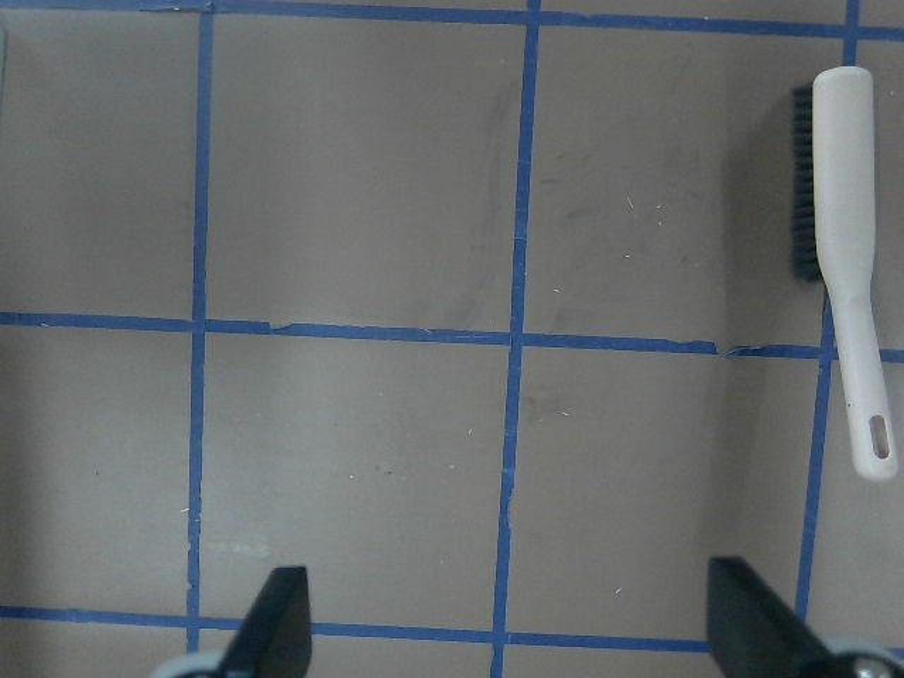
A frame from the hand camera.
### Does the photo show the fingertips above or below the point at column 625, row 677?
The fingertips appear above the point at column 625, row 677 in the photo.

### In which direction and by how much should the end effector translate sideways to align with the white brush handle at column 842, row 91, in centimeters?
Lining my fingers up with the white brush handle at column 842, row 91 takes a sideways move of 24.5 cm to the right.

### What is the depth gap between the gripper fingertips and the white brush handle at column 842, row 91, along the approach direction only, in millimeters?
Ignoring sideways offset, the white brush handle at column 842, row 91 is ahead of the fingertips along the gripper's pointing direction by 302 mm.

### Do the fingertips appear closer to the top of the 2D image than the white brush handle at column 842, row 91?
No.

